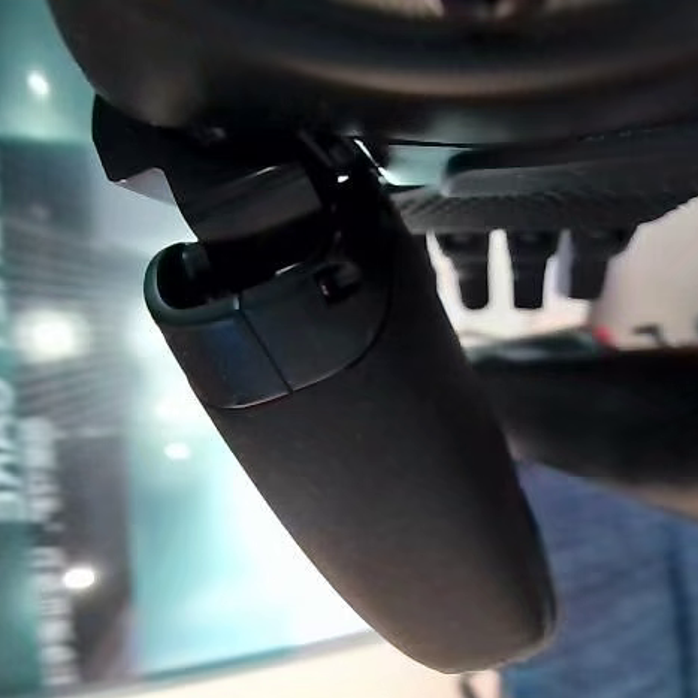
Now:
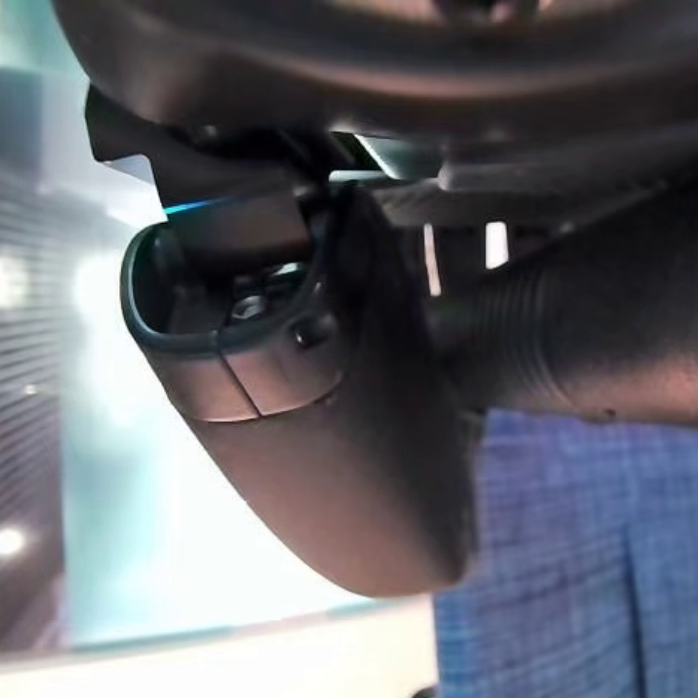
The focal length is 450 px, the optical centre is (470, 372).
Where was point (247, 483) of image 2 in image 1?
on the gripper
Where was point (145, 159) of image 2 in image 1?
on the gripper
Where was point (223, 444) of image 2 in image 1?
on the gripper
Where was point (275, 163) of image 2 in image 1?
on the gripper
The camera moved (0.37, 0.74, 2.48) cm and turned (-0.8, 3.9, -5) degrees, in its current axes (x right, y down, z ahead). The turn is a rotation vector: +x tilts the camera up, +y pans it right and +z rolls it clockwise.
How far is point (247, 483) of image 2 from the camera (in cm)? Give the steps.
Match in image 1: it moves with the camera, so can't triangulate
Depth ≈ 6.6 cm
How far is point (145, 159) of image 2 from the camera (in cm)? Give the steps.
Match in image 1: it moves with the camera, so can't triangulate
Depth ≈ 5.1 cm
